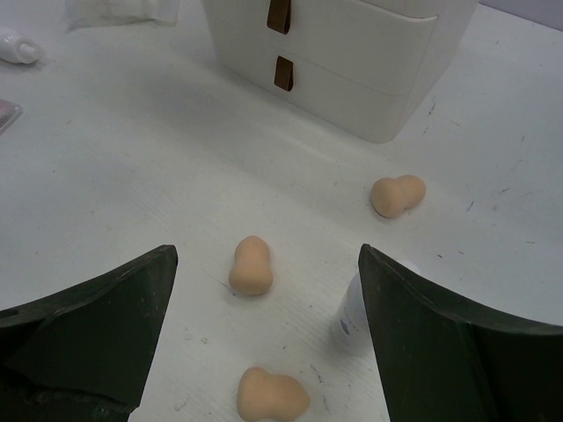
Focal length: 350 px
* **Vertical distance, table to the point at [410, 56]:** 12 cm.
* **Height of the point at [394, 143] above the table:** 0 cm.
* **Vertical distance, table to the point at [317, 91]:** 4 cm.
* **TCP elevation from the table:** 18 cm.
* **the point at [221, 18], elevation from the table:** 7 cm.
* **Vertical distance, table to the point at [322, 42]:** 10 cm.
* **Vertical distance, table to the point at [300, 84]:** 3 cm.
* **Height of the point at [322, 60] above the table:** 8 cm.
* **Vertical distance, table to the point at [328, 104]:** 3 cm.
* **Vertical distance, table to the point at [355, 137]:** 0 cm.
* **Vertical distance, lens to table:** 32 cm.
